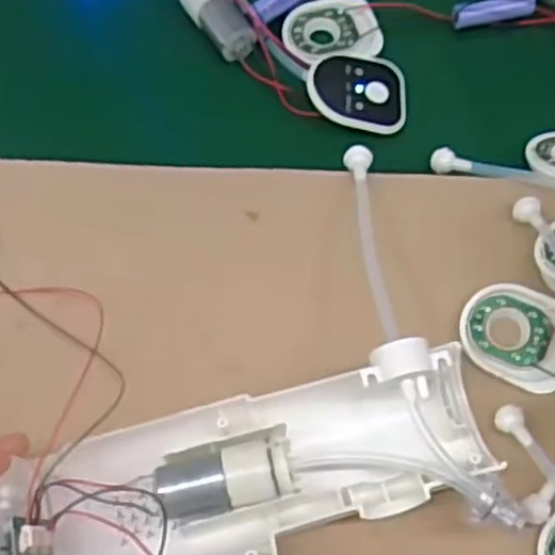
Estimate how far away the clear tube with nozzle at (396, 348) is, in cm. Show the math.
Endpoints: (364, 146), (402, 374)
Physical span ≈ 11.4 cm
Span in pixels = √((402 − 364)² + (374 − 146)²) = 231 px
Focal length ≈ 780 px
Depth = focal length × physical span ÷ span in pixels = 780 × 11.4 ÷ 231 = 38.5 cm
